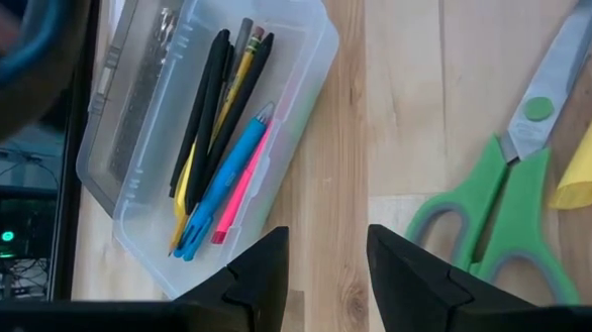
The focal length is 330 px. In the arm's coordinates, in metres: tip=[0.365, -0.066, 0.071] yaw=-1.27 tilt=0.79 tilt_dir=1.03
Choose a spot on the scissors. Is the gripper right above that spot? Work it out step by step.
Scissors: at (510, 170)
Spot straight below the gripper: (406, 246)
Gap right in the picture ≈ 0.053 m
Gap up in the picture ≈ 0.033 m
Picture right, in the arm's axes = (cos(yaw), sin(yaw)) = (cos(-1.27), sin(-1.27)) = (0.296, -0.955)
Picture up, in the arm's axes = (-sin(yaw), cos(yaw)) = (0.955, 0.296)
Move = gap right * picture right + gap up * picture up = 0.053 * (0.296, -0.955) + 0.033 * (0.955, 0.296) = (0.047, -0.041) m
New position = tip + move = (0.365, -0.066) + (0.047, -0.041) = (0.412, -0.107) m
Length of the move = sqrt(0.047^2 + (-0.041)^2) = 0.062 m
Lined up (within 0.02 m)? 0.062 >= 0.02, so no
